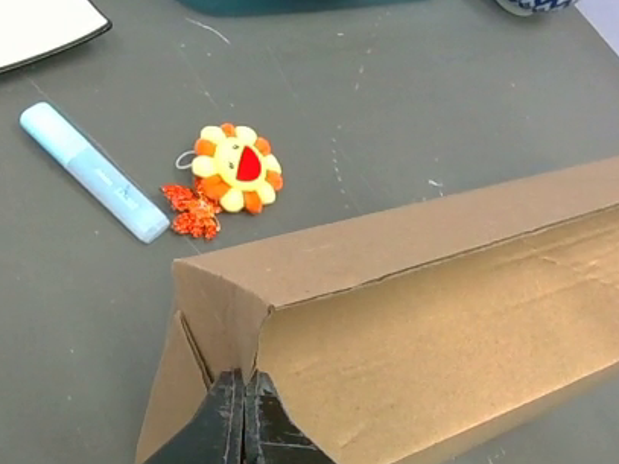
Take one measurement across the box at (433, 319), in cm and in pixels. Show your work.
Actual size ≈ 7.8 cm
Endpoints: (407, 207), (465, 450)
Size in the image = √((465 − 407)² + (450 − 207)²) = 250 px
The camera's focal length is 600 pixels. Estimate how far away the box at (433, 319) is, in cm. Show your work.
Depth = focal length × actual size ÷ size in the image = 600 × 7.8 ÷ 250 = 18.7 cm
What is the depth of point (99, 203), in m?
0.38
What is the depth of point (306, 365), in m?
0.17
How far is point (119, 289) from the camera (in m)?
0.36
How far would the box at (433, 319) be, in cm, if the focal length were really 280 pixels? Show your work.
Depth = focal length × actual size ÷ size in the image = 280 × 7.8 ÷ 250 = 8.7 cm
